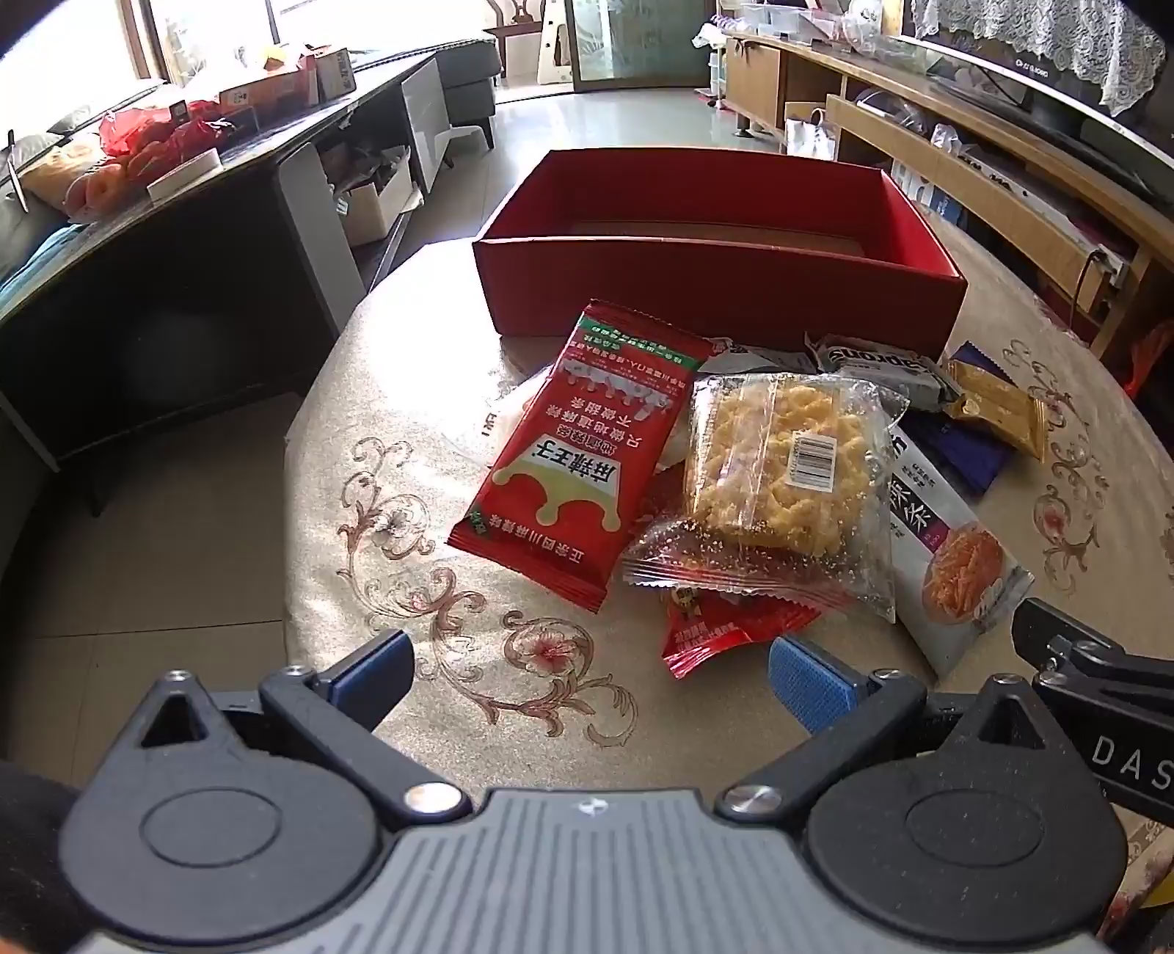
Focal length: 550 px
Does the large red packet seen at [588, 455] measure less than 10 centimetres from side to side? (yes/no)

yes

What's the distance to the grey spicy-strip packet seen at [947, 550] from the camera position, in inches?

7.4

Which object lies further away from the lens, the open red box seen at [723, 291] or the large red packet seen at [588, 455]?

open red box

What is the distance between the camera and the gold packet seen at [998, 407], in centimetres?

23.1

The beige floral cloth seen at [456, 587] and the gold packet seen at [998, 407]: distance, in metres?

0.290

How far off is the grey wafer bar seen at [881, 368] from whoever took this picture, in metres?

0.238

